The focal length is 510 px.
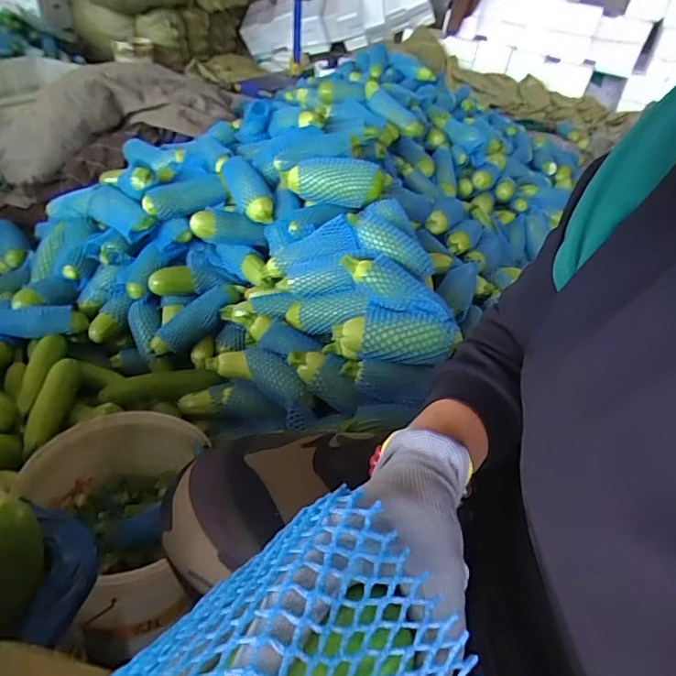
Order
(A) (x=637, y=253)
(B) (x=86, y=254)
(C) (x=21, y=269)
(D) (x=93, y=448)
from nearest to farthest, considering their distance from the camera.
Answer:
(A) (x=637, y=253) < (D) (x=93, y=448) < (B) (x=86, y=254) < (C) (x=21, y=269)

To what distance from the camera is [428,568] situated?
24.3 cm

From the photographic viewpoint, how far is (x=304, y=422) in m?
0.868

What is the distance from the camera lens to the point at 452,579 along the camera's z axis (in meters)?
0.245

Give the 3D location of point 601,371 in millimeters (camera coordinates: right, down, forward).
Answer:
(120, 15, 233)

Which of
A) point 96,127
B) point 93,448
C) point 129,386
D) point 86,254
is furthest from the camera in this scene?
point 96,127

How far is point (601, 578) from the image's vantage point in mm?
203

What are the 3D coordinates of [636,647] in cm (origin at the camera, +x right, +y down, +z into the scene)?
(11.0, 11.4, 18.9)

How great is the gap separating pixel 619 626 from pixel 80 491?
0.766m

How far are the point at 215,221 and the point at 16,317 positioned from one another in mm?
456

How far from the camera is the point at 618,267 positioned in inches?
9.61

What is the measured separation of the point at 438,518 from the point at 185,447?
1.939 ft

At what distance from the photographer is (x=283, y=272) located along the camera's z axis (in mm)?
981

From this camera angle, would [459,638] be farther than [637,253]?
No

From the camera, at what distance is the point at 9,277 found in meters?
1.338

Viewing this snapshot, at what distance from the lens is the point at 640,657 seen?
187 mm

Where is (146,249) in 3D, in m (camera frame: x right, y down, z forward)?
(-0.421, -0.194, 1.123)

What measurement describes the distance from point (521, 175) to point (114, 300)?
1.543m

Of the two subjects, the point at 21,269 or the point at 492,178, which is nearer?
the point at 21,269

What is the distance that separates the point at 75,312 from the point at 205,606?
0.984 metres

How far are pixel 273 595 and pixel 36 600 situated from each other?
339mm

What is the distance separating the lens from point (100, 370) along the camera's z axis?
3.340 feet
